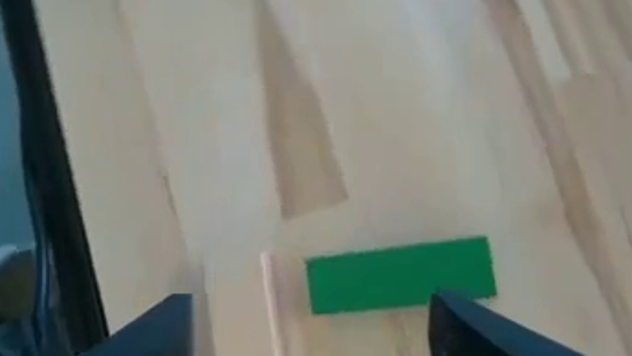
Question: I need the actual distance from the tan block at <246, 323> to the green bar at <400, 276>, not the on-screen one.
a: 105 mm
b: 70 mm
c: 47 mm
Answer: b: 70 mm

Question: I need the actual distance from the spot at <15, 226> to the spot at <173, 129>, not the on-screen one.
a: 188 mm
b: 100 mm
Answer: b: 100 mm

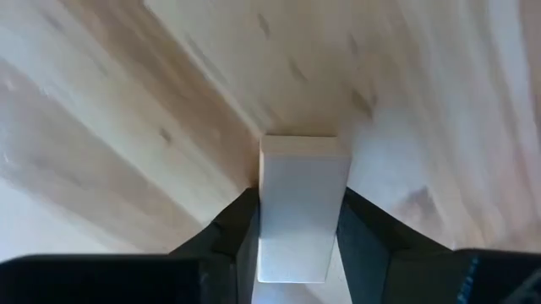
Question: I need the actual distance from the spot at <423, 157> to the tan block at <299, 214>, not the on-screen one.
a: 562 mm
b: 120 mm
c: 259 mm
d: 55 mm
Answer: d: 55 mm

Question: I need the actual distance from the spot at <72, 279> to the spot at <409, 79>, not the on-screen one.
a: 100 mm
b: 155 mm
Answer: a: 100 mm

